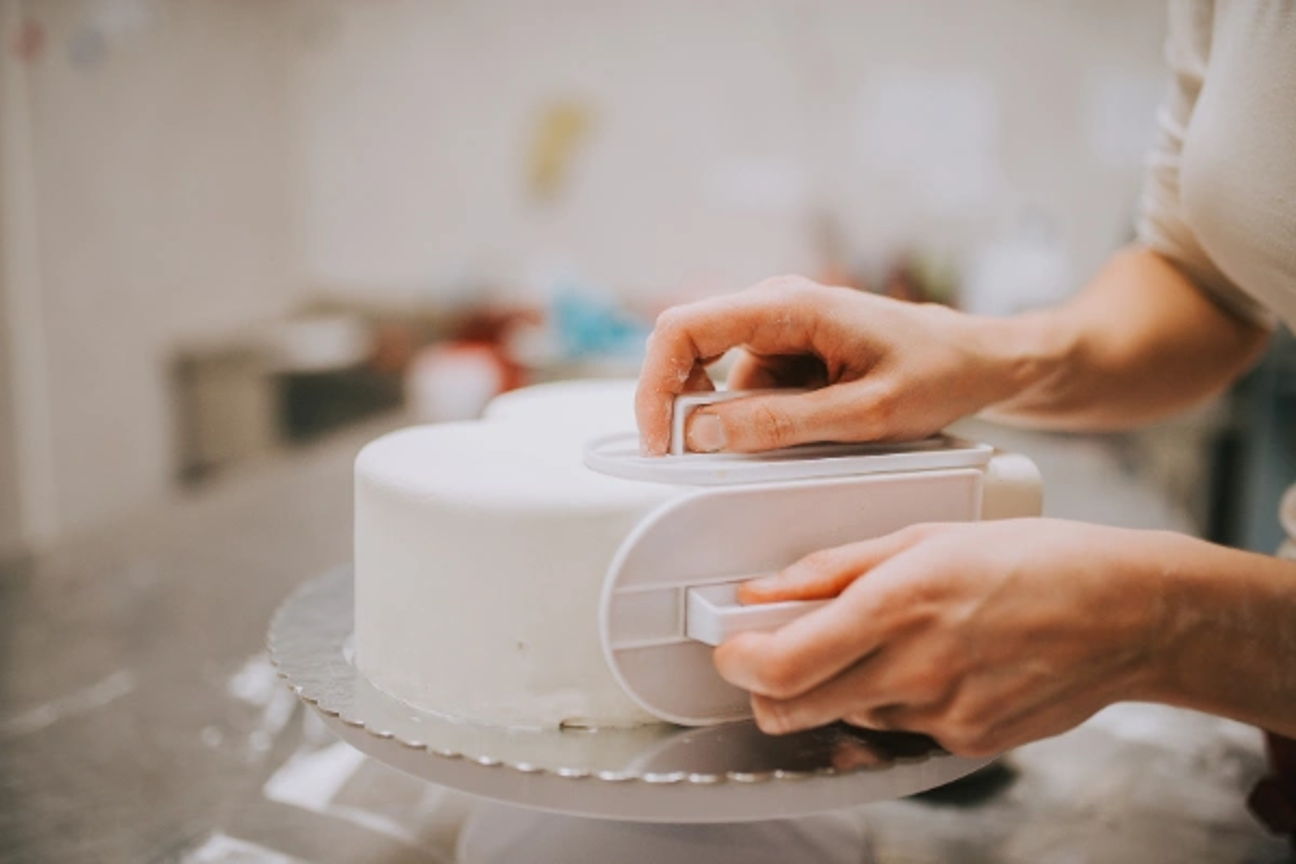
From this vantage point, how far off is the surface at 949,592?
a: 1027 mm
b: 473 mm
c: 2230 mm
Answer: b
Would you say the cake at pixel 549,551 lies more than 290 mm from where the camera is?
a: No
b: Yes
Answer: b
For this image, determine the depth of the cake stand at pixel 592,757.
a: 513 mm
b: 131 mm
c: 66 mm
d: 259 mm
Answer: a
